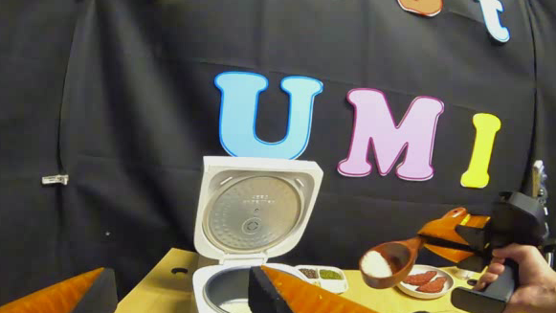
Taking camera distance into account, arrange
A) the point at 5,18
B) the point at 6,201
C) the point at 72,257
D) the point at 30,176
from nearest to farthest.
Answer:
1. the point at 5,18
2. the point at 6,201
3. the point at 30,176
4. the point at 72,257

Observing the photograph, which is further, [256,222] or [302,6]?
[302,6]

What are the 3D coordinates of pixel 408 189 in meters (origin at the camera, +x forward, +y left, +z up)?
(1.028, -0.475, -0.135)

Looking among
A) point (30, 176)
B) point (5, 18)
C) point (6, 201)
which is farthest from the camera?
point (30, 176)

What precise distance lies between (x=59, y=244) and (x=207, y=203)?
75.6 cm

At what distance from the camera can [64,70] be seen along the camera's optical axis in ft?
2.665

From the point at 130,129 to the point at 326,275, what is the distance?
837 mm

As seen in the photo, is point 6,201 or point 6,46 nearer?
point 6,46

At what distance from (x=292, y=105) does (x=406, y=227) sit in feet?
2.138

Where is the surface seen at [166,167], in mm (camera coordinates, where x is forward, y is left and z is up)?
(961, 367, -46)

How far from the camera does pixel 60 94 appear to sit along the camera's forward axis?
2.677 ft

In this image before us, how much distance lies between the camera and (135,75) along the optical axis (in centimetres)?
89.7

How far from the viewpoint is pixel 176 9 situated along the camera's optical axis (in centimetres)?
88.7

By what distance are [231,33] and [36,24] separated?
64.0 cm

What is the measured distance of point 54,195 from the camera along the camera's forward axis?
0.833 meters

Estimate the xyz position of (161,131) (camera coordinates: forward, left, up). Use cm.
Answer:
(94.1, 37.9, 9.1)

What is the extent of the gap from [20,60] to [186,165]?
655mm

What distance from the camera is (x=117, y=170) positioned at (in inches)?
37.16

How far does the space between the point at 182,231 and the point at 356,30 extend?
99.3cm

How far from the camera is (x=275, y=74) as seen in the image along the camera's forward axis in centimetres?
95.7

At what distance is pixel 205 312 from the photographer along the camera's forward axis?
0.453 meters

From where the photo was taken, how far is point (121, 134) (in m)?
0.932

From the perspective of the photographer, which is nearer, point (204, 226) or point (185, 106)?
point (204, 226)
